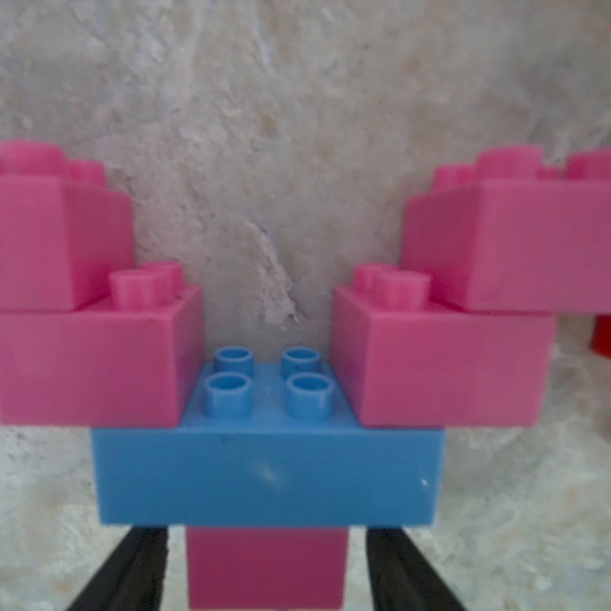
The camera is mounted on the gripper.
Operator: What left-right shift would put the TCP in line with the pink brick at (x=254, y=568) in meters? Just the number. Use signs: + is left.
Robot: 0.005
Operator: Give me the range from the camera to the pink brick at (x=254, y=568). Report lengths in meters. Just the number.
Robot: 0.078
